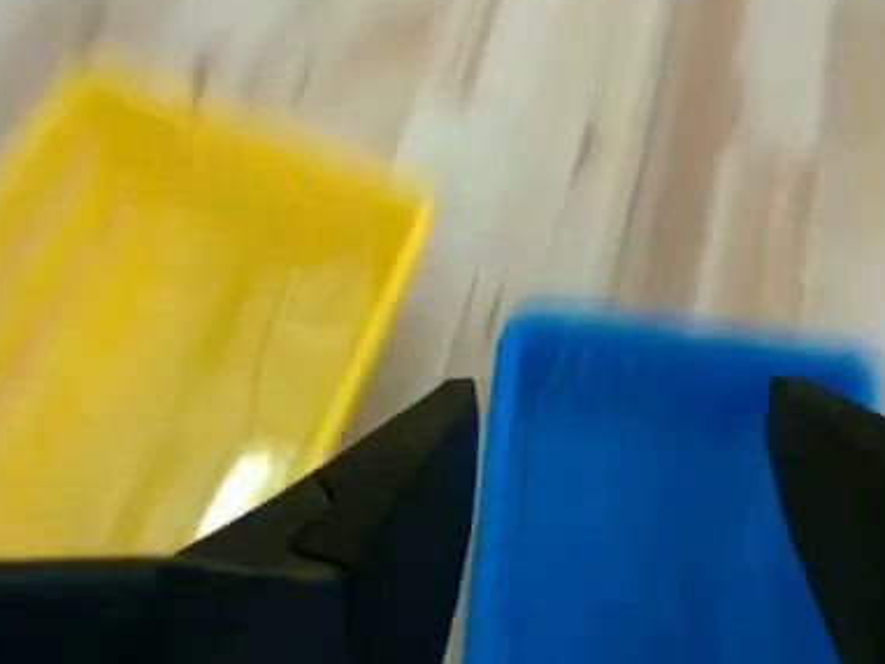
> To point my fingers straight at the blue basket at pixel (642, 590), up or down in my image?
down
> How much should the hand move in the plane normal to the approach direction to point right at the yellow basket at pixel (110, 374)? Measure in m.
left: 0.154 and down: 0.056
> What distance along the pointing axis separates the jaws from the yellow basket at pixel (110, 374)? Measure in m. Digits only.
0.121
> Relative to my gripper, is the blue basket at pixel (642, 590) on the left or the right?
right
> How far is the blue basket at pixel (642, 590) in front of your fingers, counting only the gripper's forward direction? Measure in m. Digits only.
0.106
